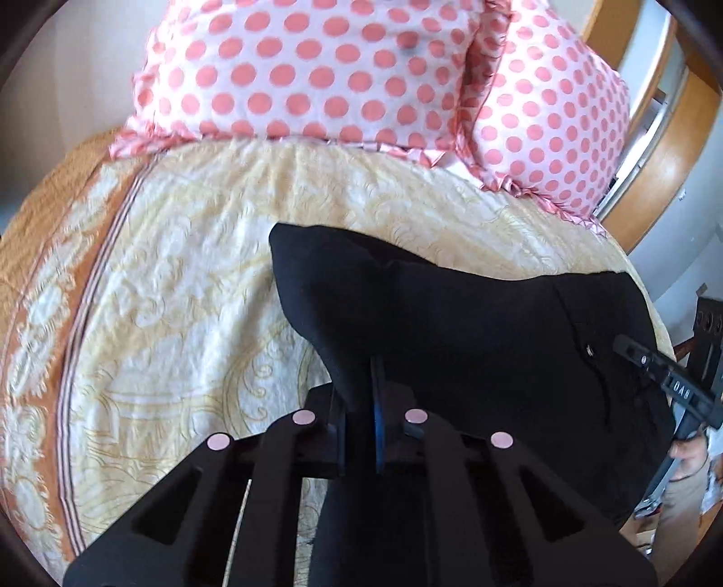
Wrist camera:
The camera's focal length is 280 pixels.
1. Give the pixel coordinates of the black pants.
452,325
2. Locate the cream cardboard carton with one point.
No cream cardboard carton in this image
